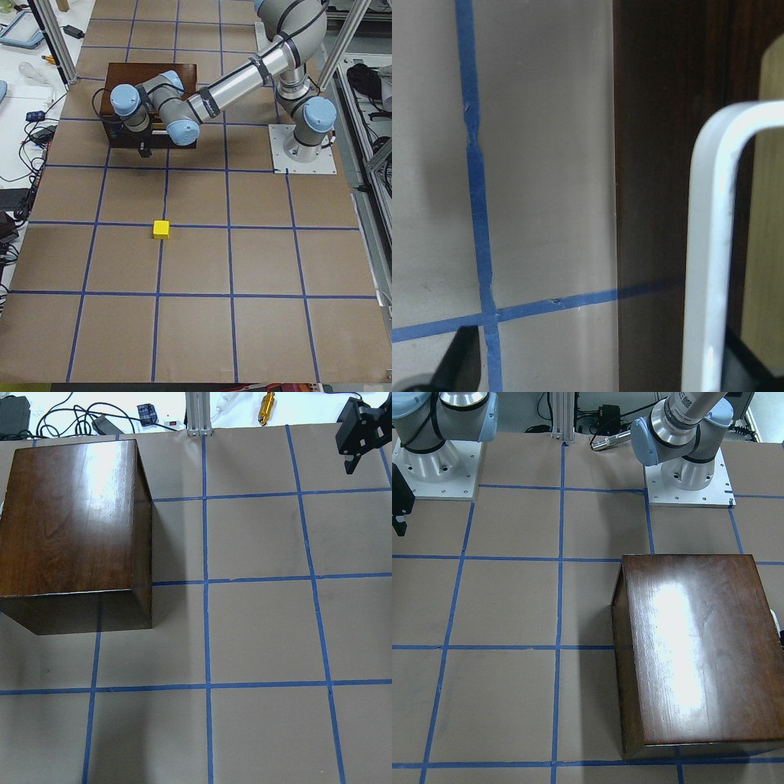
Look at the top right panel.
Is the white handle at pixel <707, 245> positioned to the left or right of the gripper in this frame?
Right.
vertical gripper-frame offset to the white handle at pixel <707, 245>, in m?
That's 0.045 metres up, gripper frame.
